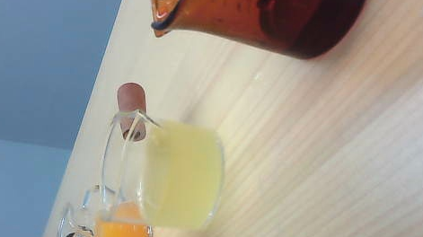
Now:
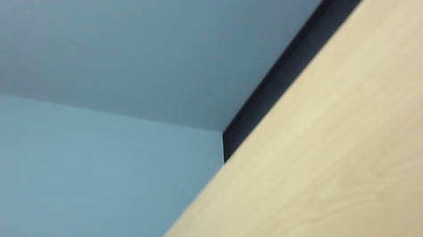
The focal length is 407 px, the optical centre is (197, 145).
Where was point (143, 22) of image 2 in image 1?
[43, 49]
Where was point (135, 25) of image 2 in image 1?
[35, 51]
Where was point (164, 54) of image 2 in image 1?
[69, 80]
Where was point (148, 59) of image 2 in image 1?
[53, 86]
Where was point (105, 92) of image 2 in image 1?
[12, 120]
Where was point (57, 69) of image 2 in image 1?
out of view
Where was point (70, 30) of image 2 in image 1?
out of view
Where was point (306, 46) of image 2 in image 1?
hidden
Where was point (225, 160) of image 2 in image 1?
hidden
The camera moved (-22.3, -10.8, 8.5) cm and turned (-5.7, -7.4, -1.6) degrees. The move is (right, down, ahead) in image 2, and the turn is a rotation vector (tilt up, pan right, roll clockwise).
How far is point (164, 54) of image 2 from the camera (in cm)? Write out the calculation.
In image 1: (69, 80)
Lens distortion: small
Corrected for the turn = (69, 80) rotated by (5.7, 7.4, 1.6) degrees = (125, 38)
Shift in x = 125 - 164 = -39 px
Pixels from centre = 125 - 197 = -72 px
Depth = (focal length * move right - pixels from centre * move ahead) / shift = (407 * (-22.3) - (-72) * 8.5) / (-39) = (-9076.1 - (-612)) / (-39) = -8464.1 / (-39) = 217.0 cm
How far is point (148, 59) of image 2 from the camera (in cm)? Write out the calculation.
In image 1: (53, 86)
Lens distortion: small
Corrected for the turn = (53, 86) rotated by (5.7, 7.4, 1.6) degrees = (110, 44)
Shift in x = 110 - 148 = -38 px
Pixels from centre = 110 - 197 = -87 px
Depth = (focal length * move right - pixels from centre * move ahead) / shift = (407 * (-22.3) - (-87) * 8.5) / (-38) = (-9076.1 - (-739.5)) / (-38) = -8336.6 / (-38) = 219.4 cm
